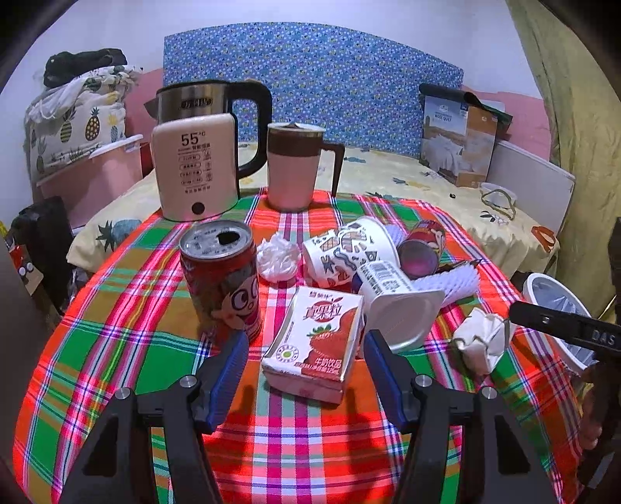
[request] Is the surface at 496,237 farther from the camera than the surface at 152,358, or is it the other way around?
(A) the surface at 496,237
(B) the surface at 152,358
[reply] A
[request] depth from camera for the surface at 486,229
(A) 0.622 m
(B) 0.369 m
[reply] A
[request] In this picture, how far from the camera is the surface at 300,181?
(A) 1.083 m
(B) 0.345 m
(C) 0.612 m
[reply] B
